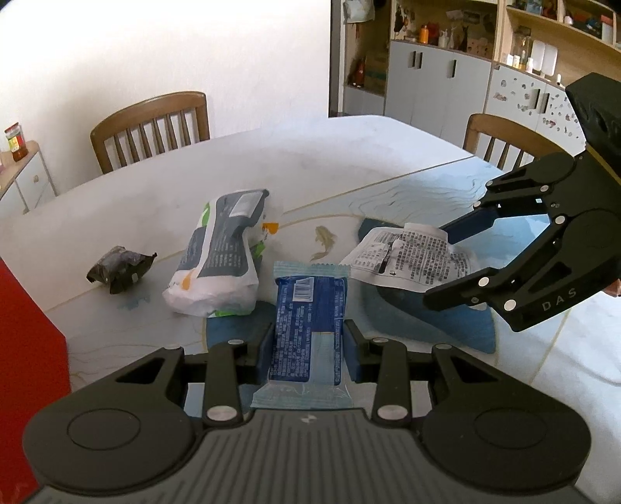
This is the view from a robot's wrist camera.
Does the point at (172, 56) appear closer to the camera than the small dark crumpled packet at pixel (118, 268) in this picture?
No.
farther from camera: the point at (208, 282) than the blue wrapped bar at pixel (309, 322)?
Yes.
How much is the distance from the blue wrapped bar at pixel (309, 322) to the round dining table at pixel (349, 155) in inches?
~13.9 in.
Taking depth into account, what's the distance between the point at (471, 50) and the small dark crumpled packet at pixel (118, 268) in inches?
~97.8 in.
